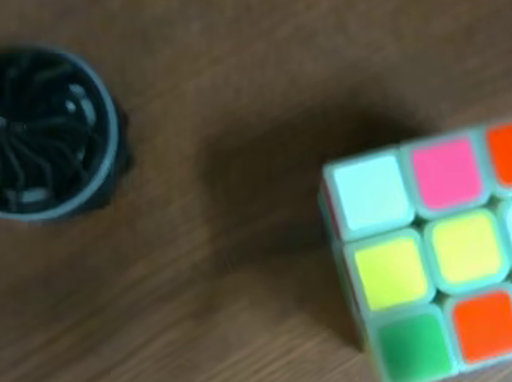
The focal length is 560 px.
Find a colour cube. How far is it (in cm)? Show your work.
Location: (447, 207)
Endpoints: (428, 137), (492, 364)
Size in pixels = √((492 − 428)² + (364 − 137)²) = 236 px
Physical size ≈ 5.5 cm
Distance from the camera = focal length × physical size / size in pixels = 560 × 5.5 / 236 = 13.1 cm
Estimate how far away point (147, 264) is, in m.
0.184
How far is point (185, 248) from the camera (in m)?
0.184
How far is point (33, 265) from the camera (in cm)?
18.3
